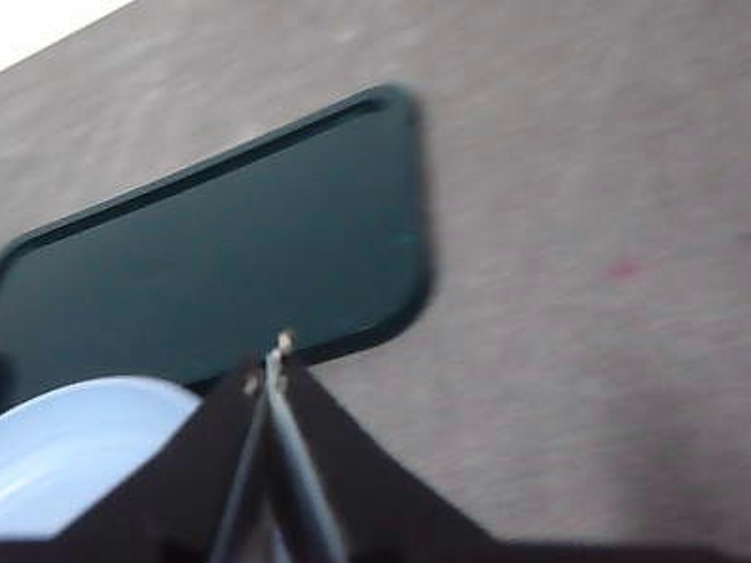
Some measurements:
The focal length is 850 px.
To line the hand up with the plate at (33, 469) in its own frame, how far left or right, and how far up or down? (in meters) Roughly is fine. left: 0.09 meters and down: 0.14 meters
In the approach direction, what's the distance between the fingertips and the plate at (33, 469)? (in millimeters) ~166 millimeters
